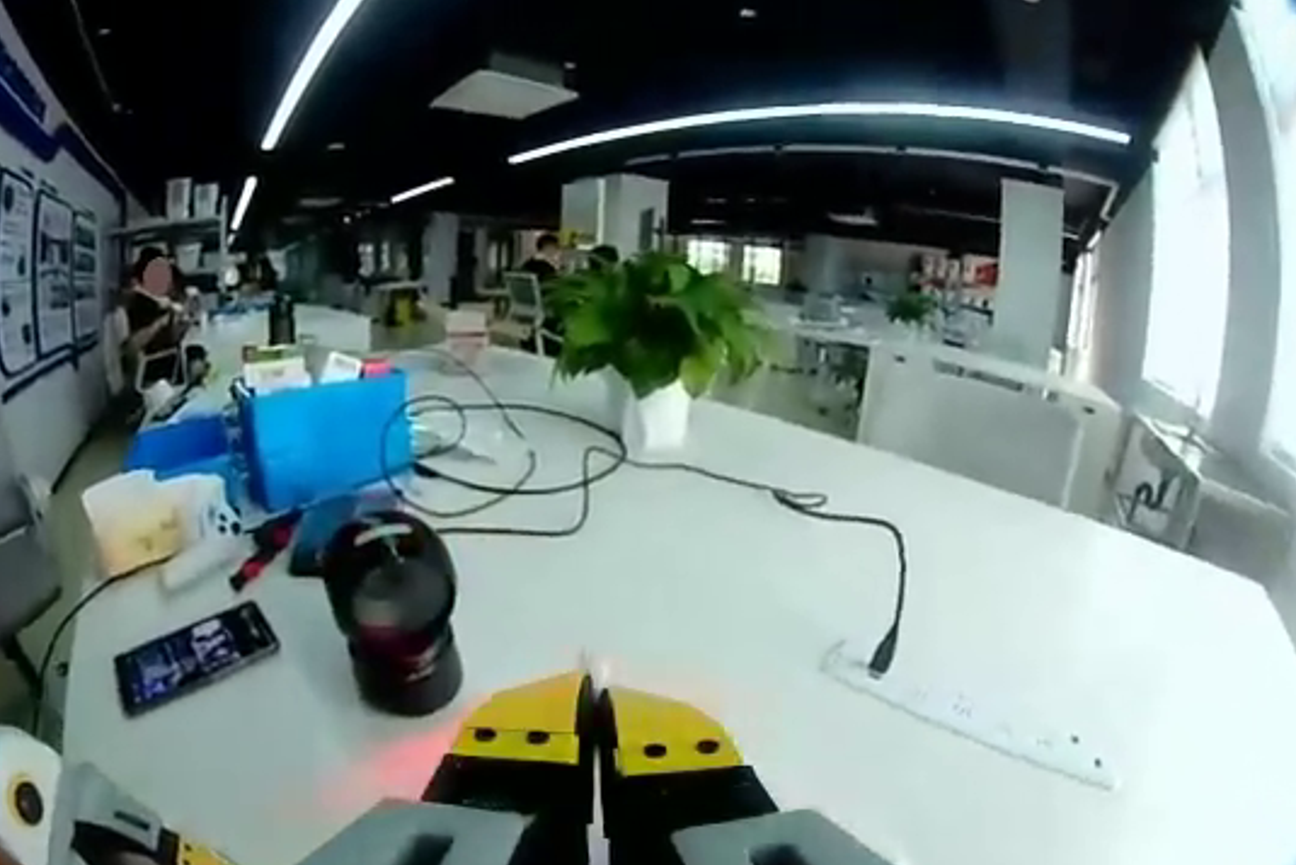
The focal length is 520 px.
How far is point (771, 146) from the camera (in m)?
4.43
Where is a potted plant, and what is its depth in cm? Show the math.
Location: (648, 333)
Edges: (590, 267), (708, 389)
Span in the image = √((708 - 590)² + (389 - 267)²) = 170 px
True span ≈ 25.7 cm
Distance = focal length · true span / span in the image = 520 · 25.7 / 170 = 78.6 cm
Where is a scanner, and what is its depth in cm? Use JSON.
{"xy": [391, 616], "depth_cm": 28.4}
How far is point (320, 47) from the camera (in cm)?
209.8
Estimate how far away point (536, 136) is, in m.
4.53
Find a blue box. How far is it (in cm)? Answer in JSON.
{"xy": [323, 437], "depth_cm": 56.0}
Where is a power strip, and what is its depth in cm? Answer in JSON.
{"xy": [977, 720], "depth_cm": 27.8}
